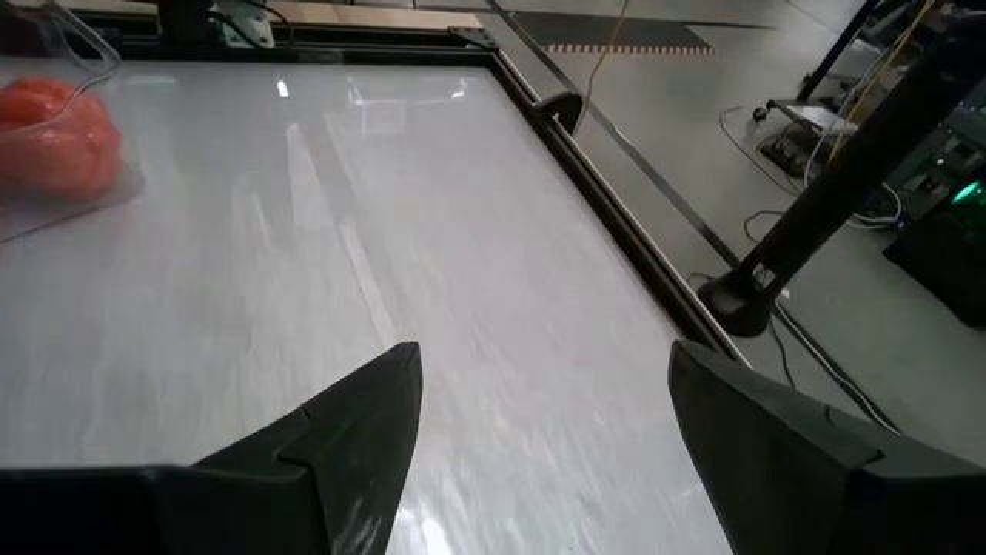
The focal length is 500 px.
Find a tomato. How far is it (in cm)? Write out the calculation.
Position in the image: (59, 156)
Opposite edges: (60, 82), (60, 196)
Apparent span = 196 - 82 = 114 px
Real span ≈ 8.3 cm
Depth = focal length * real span / apparent span = 500 * 8.3 / 114 = 36.4 cm
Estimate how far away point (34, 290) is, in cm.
33.6
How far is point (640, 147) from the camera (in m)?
2.43
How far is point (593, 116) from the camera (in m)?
2.53
